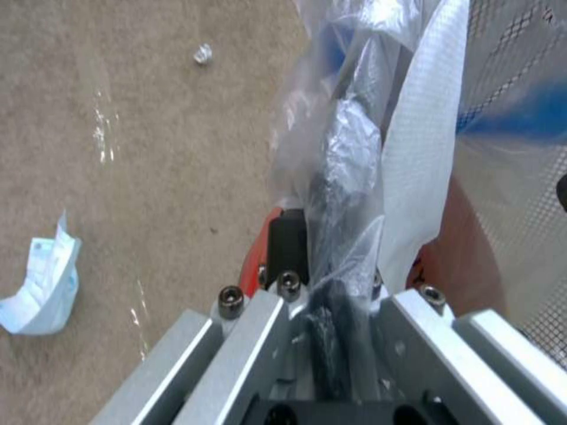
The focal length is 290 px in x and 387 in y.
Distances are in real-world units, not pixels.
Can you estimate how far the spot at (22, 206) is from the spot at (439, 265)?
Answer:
It comes to 51.8 cm.
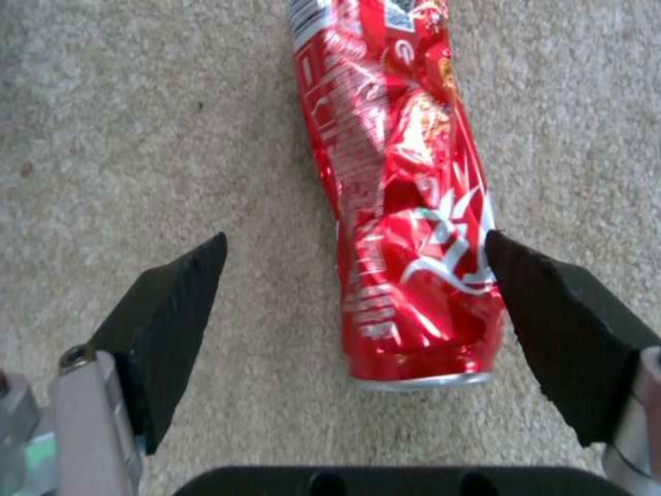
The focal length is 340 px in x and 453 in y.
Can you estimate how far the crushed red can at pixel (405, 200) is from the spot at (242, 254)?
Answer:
It comes to 7.4 cm.
